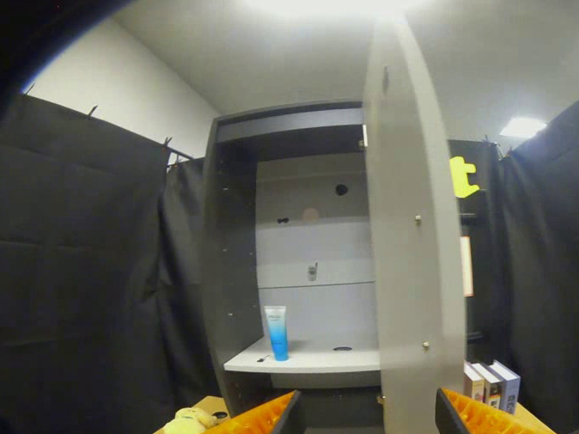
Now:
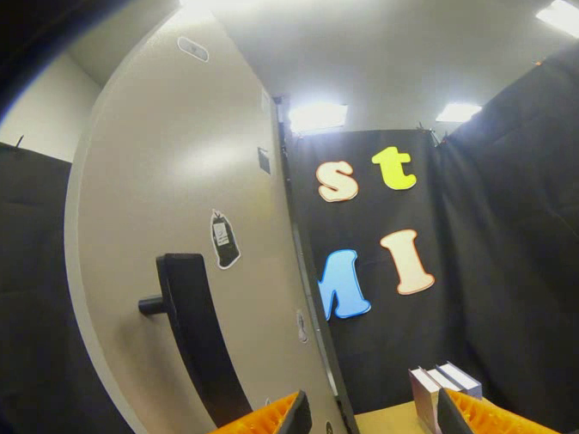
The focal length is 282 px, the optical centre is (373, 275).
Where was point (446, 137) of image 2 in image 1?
[510, 152]
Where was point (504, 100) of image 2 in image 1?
[566, 120]
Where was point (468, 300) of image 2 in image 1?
[516, 309]
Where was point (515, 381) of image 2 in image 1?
[546, 388]
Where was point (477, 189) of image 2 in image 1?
[536, 203]
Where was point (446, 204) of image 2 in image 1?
[506, 215]
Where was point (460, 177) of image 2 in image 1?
[520, 191]
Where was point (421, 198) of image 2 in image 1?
[483, 208]
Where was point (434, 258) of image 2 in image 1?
[490, 265]
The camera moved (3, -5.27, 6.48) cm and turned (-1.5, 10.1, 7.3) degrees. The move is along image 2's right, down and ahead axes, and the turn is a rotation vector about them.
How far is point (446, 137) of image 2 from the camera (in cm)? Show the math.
Same point in image 1: (510, 152)
Lens distortion: too large to triangulate
Estimated depth ≈ 133.5 cm
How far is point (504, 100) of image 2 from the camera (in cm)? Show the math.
Same point in image 1: (566, 120)
Lens distortion: too large to triangulate
Estimated depth ≈ 82.3 cm
